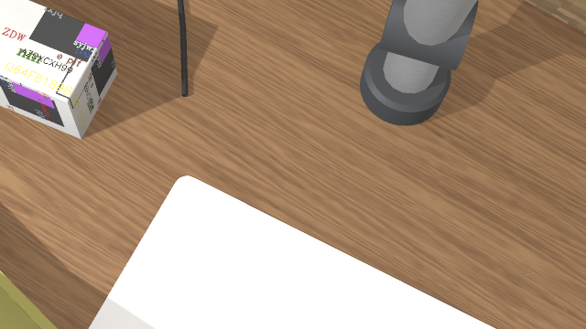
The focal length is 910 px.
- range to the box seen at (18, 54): 69.3 cm
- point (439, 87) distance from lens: 74.9 cm
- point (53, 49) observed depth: 69.6 cm
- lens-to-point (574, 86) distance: 79.8 cm
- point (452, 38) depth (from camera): 65.7 cm
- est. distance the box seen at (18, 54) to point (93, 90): 6.7 cm
